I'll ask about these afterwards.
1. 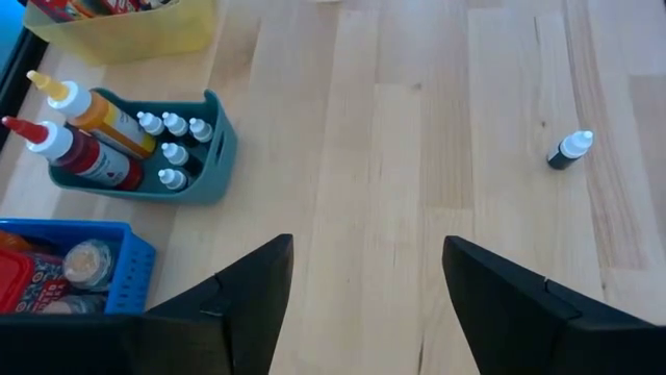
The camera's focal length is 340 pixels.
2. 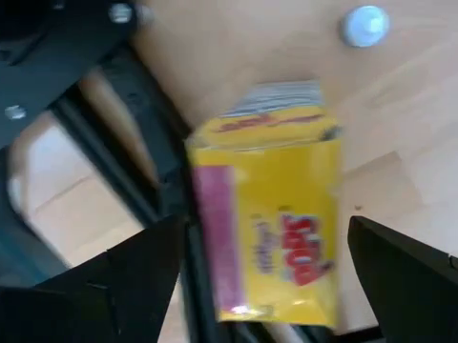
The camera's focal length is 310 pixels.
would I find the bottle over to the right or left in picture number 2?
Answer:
right
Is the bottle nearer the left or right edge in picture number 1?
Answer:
left
